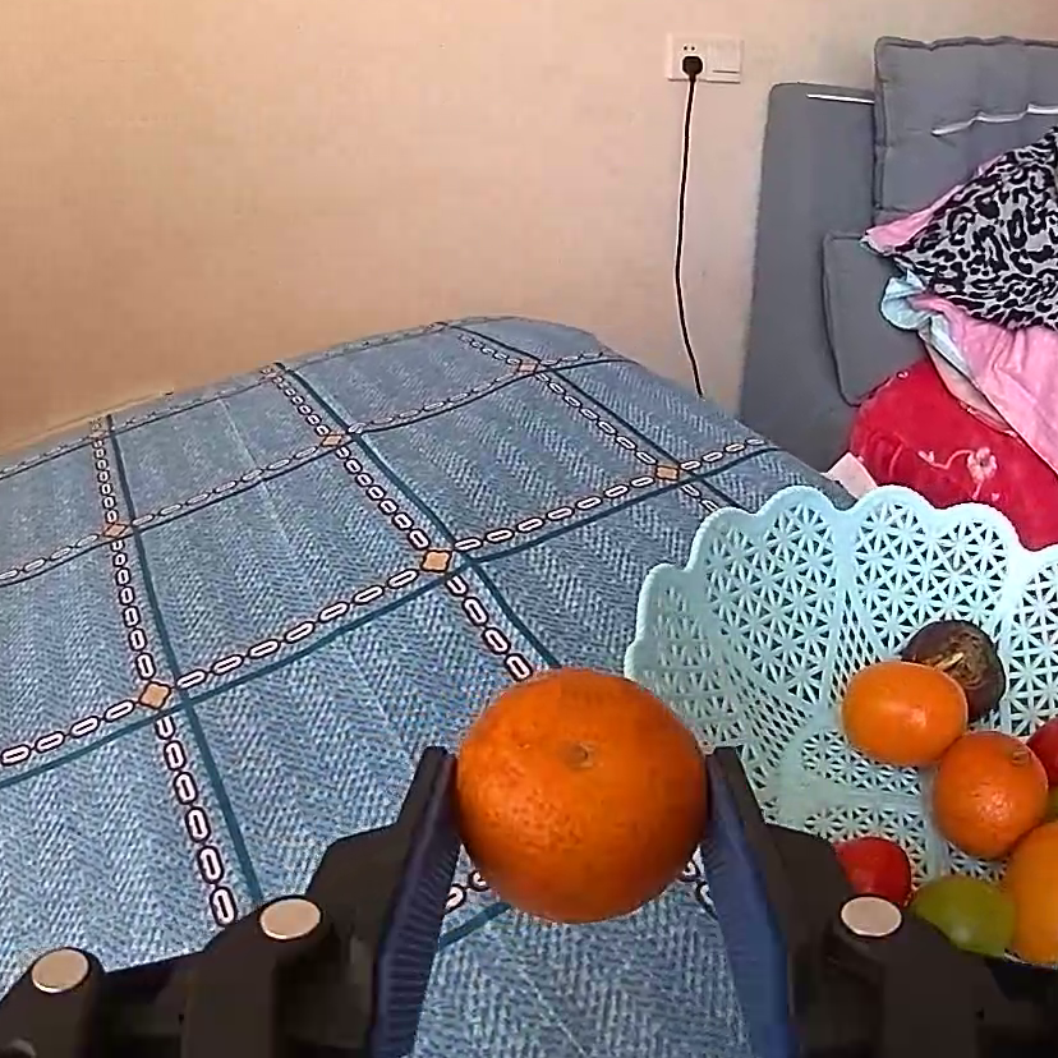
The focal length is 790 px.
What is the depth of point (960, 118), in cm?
123.3
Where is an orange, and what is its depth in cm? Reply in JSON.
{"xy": [579, 777], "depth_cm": 10.6}
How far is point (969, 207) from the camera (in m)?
1.251
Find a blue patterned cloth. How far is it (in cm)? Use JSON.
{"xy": [88, 691], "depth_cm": 26.9}
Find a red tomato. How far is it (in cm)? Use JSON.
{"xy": [877, 864], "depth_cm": 19.0}
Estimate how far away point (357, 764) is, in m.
0.254
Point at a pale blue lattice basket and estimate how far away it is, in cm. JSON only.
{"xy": [749, 639], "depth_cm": 26.6}
